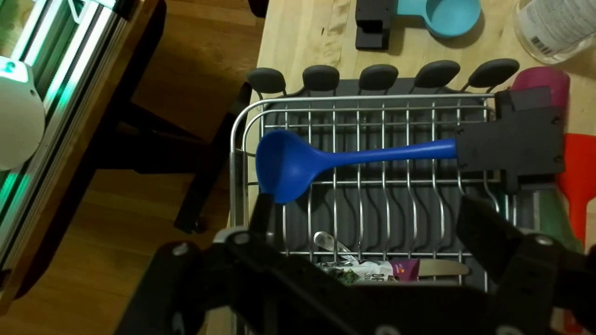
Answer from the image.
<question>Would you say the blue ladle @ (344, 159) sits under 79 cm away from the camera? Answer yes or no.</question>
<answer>Yes</answer>
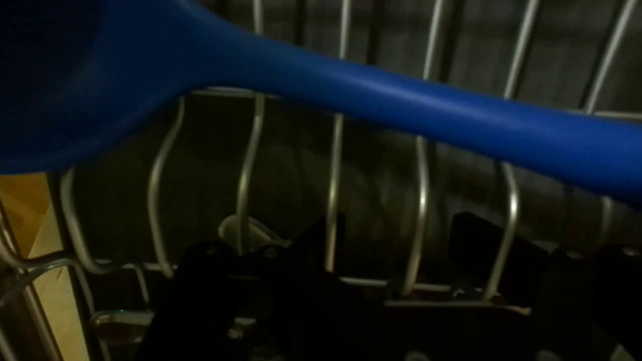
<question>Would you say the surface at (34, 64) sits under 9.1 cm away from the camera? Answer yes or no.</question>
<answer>No</answer>
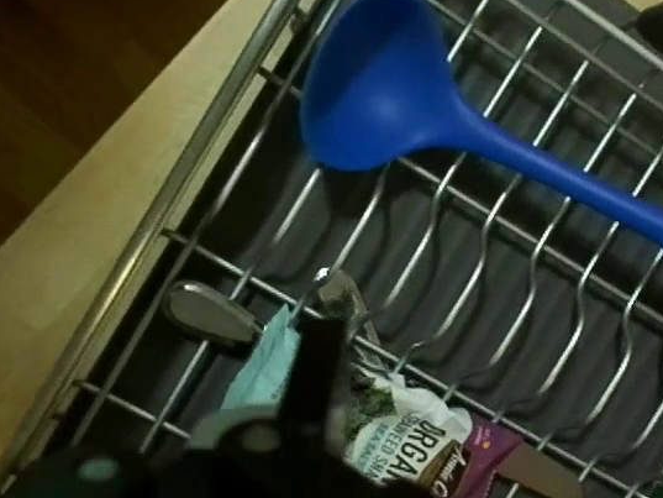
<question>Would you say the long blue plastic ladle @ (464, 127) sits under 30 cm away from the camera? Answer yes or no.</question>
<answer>No</answer>
